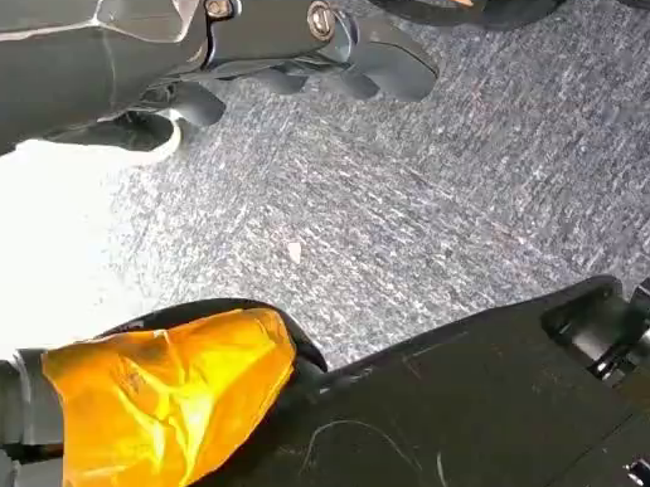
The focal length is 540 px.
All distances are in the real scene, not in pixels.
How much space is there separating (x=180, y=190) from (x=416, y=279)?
223 millimetres

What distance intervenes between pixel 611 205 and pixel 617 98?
52 millimetres

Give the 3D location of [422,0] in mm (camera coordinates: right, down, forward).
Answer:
(54, -137, 303)

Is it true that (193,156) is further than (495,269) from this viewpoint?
Yes

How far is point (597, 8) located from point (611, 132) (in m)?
0.06

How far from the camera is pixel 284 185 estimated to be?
0.37m

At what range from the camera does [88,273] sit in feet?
1.62

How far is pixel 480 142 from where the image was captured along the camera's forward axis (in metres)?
0.29

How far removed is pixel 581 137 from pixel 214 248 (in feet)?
0.82

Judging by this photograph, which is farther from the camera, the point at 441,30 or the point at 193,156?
the point at 193,156

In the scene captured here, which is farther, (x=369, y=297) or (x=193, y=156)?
(x=193, y=156)

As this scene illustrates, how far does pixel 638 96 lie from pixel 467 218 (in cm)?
9.5

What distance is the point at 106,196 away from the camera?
0.50 m

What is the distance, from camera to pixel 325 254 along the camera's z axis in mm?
338

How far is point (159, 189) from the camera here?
45.1cm

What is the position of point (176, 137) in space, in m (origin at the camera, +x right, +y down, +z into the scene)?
(-0.124, -0.088, 0.440)

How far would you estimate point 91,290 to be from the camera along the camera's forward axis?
0.48 metres

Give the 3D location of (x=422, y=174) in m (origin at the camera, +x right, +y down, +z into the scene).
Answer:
(0.054, -0.039, 0.308)

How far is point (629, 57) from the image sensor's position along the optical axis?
258mm

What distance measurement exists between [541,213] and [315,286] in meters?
0.14

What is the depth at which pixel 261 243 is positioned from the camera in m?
0.37
